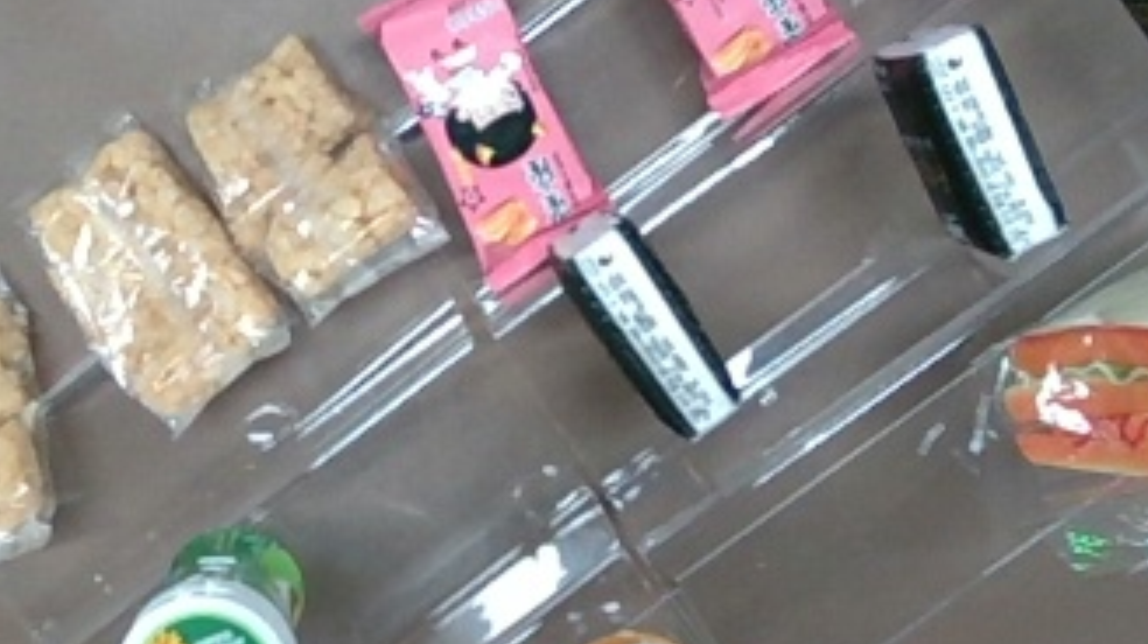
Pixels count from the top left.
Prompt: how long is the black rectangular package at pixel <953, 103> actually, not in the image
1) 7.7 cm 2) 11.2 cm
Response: 1

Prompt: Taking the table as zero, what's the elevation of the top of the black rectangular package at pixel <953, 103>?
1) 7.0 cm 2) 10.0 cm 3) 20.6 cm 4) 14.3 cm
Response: 4

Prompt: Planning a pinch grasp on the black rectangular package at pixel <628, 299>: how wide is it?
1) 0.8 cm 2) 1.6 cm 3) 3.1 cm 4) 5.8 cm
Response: 3

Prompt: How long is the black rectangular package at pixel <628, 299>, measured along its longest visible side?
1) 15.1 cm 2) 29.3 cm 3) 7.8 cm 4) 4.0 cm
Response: 3

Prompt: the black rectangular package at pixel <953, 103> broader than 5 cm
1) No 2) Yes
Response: 1

